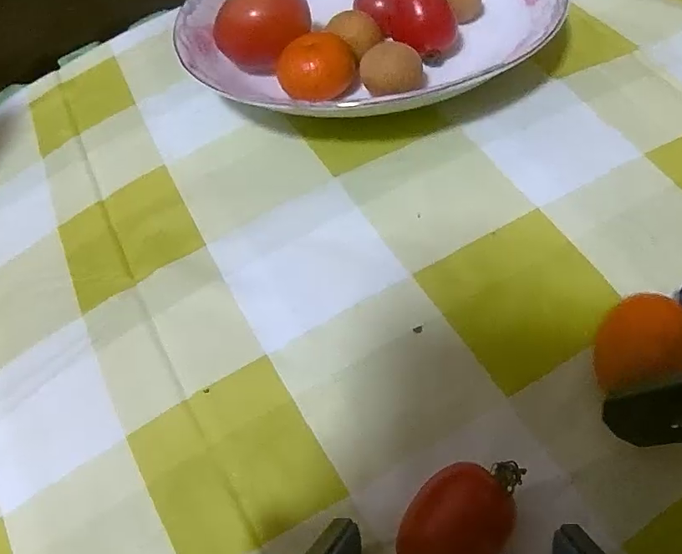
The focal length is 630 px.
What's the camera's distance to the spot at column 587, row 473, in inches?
approx. 6.5 in
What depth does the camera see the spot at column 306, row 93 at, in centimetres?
approx. 25.3 cm
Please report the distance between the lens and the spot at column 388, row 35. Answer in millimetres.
approx. 270 mm
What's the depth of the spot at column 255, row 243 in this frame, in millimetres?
approx. 235 mm
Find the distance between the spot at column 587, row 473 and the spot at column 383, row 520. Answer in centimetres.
approx. 6.2 cm
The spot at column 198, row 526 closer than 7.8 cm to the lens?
nope
